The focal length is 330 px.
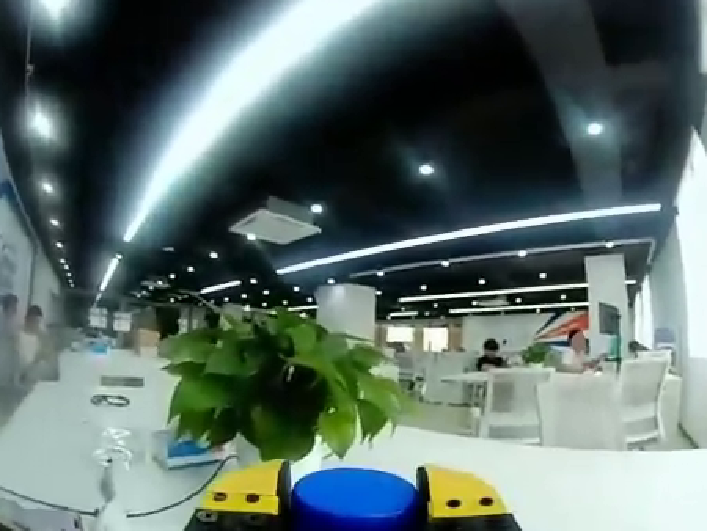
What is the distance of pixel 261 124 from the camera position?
2.671 m

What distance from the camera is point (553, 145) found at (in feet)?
8.058

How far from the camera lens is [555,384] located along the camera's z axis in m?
1.033

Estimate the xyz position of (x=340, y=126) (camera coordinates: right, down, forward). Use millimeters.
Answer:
(-114, -1194, 2676)

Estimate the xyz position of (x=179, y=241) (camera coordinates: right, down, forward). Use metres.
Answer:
(-2.649, -0.435, 4.619)

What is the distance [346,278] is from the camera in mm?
5436

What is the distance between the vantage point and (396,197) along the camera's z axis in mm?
3546

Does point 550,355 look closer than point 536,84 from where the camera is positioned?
No

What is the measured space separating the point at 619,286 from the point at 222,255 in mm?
6095

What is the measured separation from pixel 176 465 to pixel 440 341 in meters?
4.683

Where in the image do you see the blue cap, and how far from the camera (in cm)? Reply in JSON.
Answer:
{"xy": [354, 505], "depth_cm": 7.3}

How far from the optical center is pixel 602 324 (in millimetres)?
2860

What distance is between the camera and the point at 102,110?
2139 millimetres

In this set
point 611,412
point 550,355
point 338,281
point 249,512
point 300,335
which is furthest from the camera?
point 338,281

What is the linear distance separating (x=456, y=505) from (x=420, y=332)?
505.8 cm

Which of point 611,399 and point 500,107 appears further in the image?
point 500,107

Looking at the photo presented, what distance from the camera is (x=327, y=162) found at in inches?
123.31

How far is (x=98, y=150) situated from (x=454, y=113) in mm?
3468
